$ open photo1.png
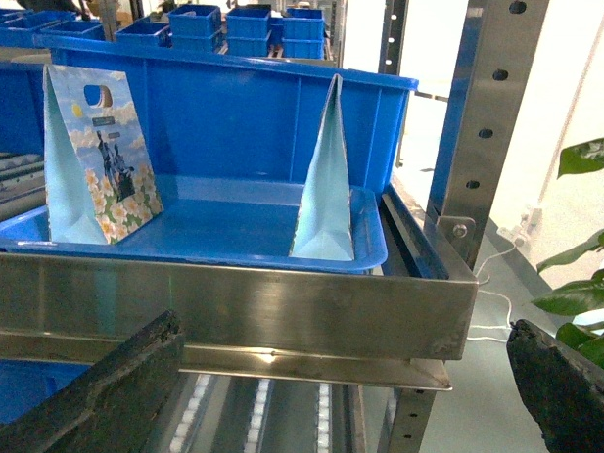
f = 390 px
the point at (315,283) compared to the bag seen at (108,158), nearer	The point at (315,283)
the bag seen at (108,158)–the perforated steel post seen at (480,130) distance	349 mm
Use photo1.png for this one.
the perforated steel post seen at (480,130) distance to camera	368 mm
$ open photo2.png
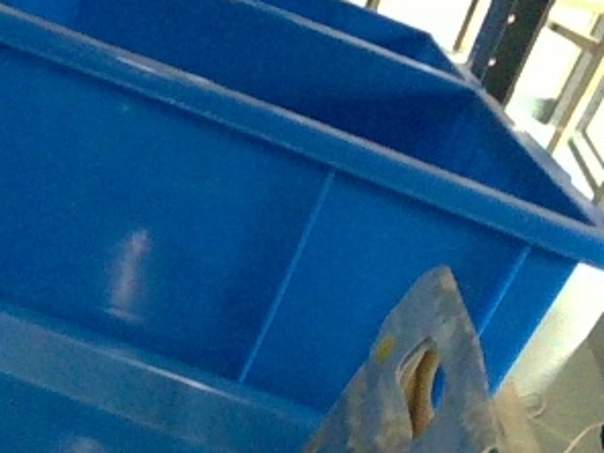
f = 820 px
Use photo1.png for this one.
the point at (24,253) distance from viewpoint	296 mm
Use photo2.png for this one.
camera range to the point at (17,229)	404 mm
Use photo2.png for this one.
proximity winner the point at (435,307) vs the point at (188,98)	The point at (435,307)
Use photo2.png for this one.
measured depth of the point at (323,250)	400 mm
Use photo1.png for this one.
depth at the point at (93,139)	352 mm
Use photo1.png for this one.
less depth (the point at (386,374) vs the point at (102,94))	The point at (386,374)
